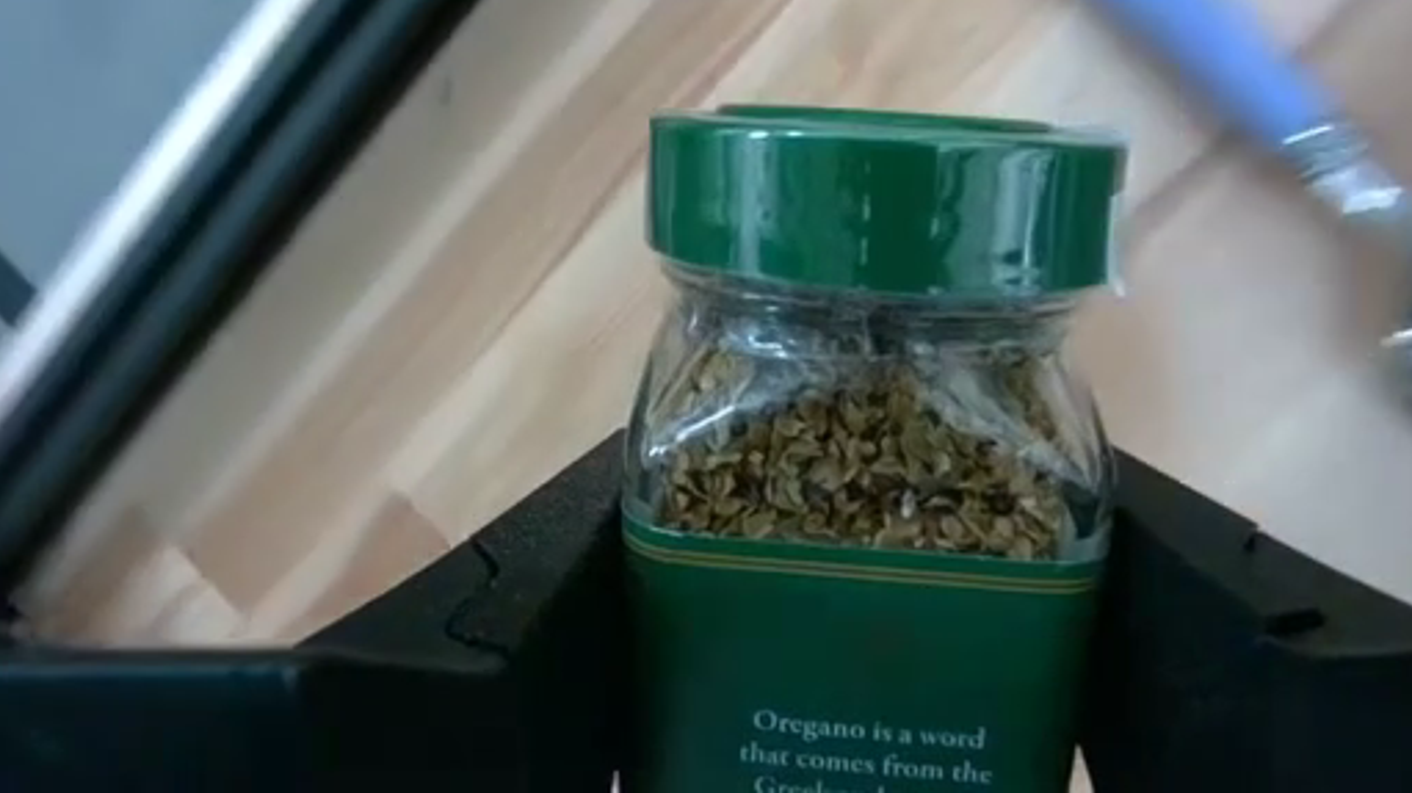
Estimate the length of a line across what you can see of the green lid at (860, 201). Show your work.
Real span ~ 3.8 cm
Endpoints: (647, 191), (1111, 214)
Span in the image = sqrt((1111 - 647)**2 + (214 - 191)**2) = 465 px
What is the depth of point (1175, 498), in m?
0.082
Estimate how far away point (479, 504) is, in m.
0.210
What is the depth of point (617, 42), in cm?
19.4
